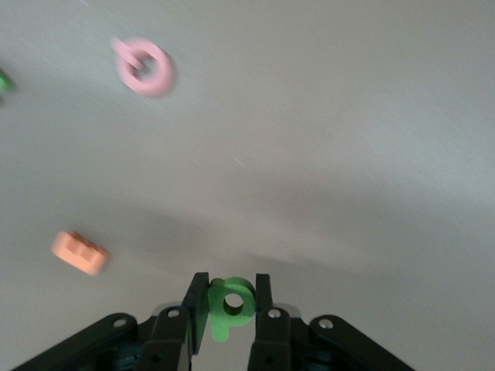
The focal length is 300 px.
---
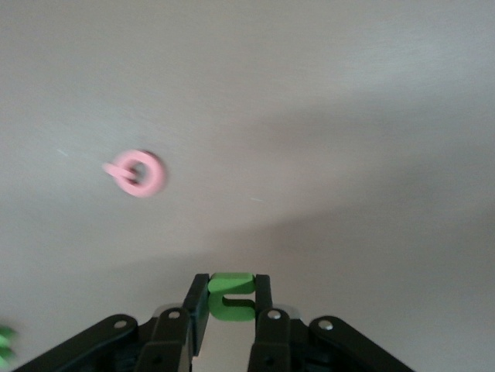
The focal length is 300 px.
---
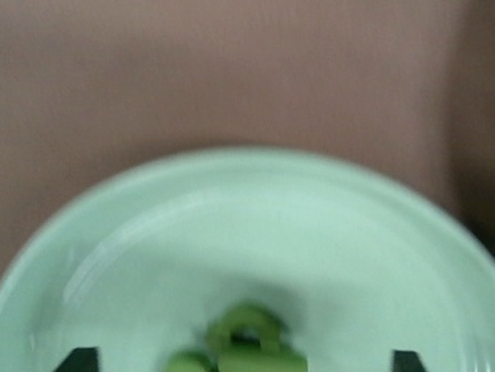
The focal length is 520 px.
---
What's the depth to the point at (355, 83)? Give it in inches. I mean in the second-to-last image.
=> approx. 8.4 in
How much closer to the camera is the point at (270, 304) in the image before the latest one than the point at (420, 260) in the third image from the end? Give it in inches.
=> 3.8 in
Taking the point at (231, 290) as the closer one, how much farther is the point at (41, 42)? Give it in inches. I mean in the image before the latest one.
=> approx. 2.2 in
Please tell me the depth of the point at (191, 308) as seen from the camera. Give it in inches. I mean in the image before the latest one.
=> approx. 5.0 in
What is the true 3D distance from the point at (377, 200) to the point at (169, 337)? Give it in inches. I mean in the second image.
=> approx. 7.3 in
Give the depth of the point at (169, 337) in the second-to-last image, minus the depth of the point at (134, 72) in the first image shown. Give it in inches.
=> -3.9 in
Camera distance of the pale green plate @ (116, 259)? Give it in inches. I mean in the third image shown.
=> approx. 7.4 in
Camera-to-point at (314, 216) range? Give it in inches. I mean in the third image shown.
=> approx. 7.0 in
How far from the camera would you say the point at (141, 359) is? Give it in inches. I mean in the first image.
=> approx. 3.4 in
